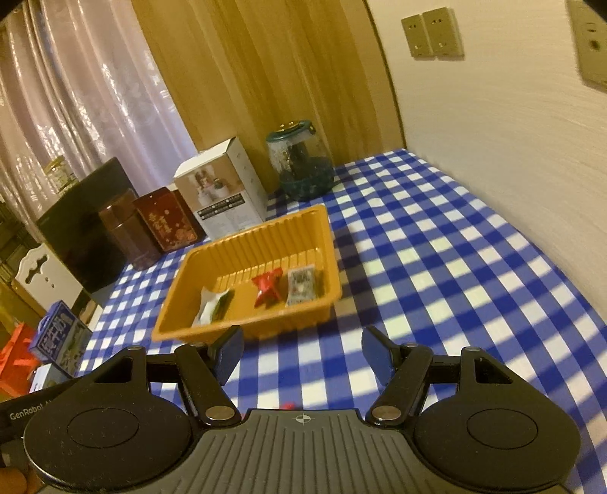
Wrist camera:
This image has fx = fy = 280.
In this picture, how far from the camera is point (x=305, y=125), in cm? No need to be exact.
53 centimetres.

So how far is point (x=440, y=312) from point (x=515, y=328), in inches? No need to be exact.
4 inches.

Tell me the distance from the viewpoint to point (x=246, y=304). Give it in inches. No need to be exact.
17 inches.

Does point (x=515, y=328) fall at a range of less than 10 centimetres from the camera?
Nope.

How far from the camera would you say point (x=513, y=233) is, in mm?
338 millimetres.

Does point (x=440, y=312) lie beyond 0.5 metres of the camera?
Nope.

